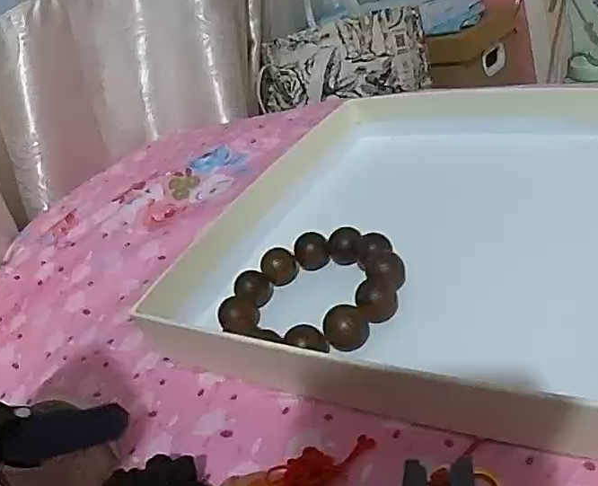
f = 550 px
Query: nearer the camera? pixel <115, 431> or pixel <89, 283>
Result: pixel <115, 431>
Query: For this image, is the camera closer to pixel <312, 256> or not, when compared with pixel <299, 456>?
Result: No.
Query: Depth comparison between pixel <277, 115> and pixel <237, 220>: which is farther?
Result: pixel <277, 115>
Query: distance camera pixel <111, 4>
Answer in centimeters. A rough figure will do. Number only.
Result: 62
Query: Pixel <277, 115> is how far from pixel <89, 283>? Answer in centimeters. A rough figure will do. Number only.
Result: 26
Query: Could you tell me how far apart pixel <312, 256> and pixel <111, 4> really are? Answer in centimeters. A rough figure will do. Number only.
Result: 51
